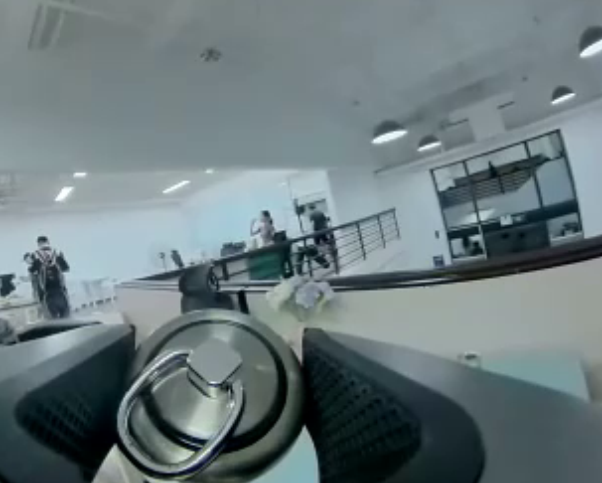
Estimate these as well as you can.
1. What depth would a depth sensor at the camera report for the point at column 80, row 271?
3.98 meters
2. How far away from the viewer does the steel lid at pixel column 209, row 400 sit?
0.08 meters
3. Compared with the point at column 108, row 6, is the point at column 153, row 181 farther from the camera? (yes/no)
yes
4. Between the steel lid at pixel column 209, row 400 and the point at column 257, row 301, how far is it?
1.34 meters
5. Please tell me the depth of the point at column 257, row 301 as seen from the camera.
1.39 meters
